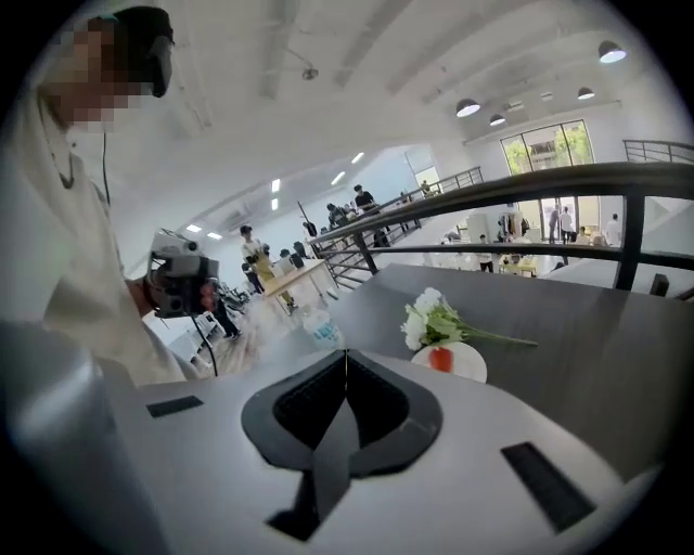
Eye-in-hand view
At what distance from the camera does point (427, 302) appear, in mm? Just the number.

344

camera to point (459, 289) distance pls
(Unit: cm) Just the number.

44.2

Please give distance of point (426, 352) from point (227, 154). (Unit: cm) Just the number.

308.8

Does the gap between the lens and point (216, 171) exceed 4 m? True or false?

False.

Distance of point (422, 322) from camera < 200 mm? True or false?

False.

